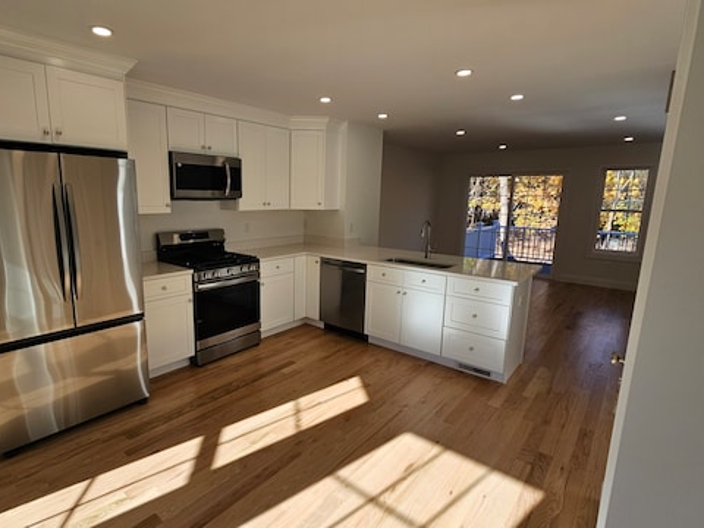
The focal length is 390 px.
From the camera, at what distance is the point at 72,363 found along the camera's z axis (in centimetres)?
238

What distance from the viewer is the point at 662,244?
2.87ft

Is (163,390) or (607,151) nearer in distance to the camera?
(163,390)

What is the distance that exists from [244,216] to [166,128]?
1396mm

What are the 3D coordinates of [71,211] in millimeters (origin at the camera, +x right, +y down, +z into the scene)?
(-1747, -323, 2262)

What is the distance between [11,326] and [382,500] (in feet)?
7.62

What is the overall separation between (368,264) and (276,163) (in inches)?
61.4

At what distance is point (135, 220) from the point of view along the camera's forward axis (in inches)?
102

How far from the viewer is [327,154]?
459cm

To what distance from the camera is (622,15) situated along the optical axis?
83.6 inches

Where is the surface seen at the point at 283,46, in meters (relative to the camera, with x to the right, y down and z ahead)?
(-0.43, -1.34, 2.38)

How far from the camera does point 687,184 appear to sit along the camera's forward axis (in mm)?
837

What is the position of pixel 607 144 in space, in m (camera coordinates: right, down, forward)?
(4.17, -1.98, 6.95)

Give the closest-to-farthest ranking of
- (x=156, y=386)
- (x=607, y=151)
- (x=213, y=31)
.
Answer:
(x=213, y=31), (x=156, y=386), (x=607, y=151)

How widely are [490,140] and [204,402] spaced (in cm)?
568

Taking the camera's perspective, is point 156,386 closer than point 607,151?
Yes

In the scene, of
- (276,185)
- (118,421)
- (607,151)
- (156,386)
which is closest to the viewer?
(118,421)

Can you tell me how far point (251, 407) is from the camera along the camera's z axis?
2.86 m

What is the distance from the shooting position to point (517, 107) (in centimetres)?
413

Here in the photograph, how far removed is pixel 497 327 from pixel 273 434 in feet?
6.62

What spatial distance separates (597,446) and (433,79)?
110 inches

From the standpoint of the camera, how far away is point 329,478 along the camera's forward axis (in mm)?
2199
